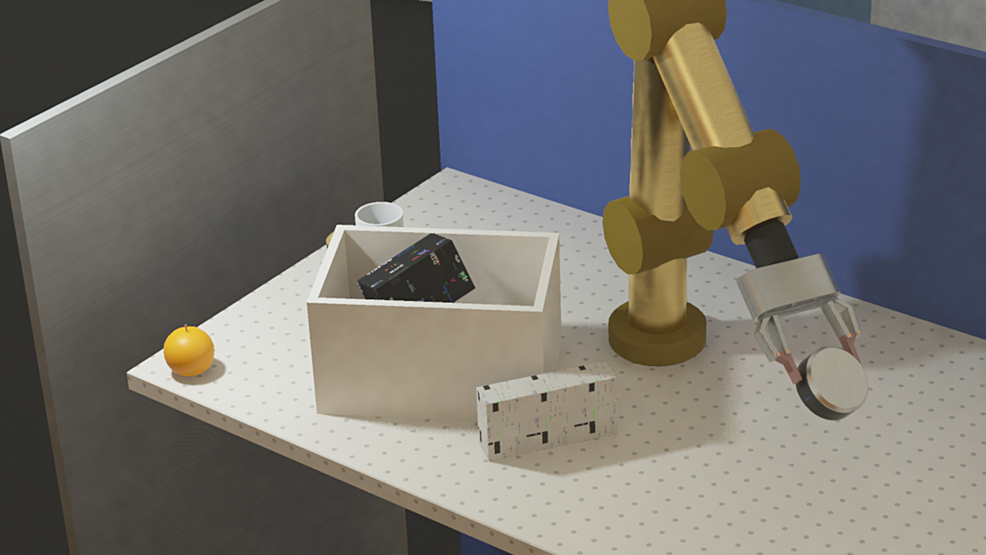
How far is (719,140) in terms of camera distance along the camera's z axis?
8.624 ft

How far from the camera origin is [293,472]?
11.743 feet

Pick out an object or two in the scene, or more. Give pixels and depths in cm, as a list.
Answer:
- box (547, 410): 271.5 cm

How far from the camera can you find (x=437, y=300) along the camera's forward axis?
2823 millimetres

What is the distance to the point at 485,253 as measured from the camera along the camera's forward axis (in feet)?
9.49

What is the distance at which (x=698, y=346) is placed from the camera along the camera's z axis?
9.548 ft

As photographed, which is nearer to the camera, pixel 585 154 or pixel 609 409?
pixel 609 409

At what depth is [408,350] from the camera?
276.3 cm

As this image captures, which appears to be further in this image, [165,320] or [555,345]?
[165,320]

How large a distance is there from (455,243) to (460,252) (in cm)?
1.4

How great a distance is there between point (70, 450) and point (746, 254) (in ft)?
3.32

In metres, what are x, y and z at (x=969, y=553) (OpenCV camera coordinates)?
(0.556, 0.322, 2.534)

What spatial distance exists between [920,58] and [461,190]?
0.83m

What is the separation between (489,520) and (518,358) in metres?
0.23

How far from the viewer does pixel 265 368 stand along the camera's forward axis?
2930mm

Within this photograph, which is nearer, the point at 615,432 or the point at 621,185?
the point at 615,432

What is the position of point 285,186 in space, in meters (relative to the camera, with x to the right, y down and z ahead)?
(-0.320, -0.140, 3.348)

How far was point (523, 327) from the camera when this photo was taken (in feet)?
8.93
